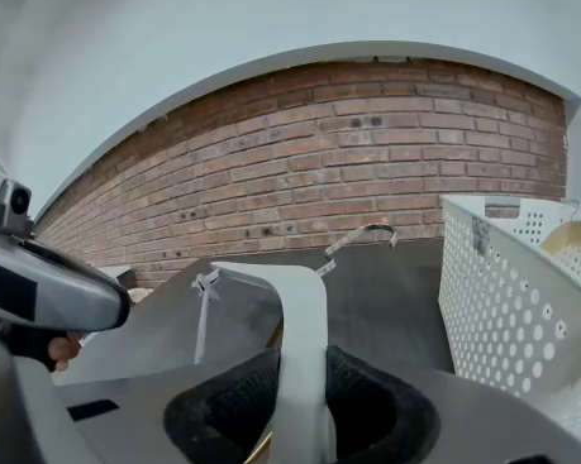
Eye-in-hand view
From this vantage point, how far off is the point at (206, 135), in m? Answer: 0.73 m
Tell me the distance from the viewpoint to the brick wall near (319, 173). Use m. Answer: 0.68 m
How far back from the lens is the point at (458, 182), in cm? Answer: 57 cm
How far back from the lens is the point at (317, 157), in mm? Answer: 669 mm
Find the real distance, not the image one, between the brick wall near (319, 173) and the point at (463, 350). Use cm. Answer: 65 cm
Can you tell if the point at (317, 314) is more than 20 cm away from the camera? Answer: no
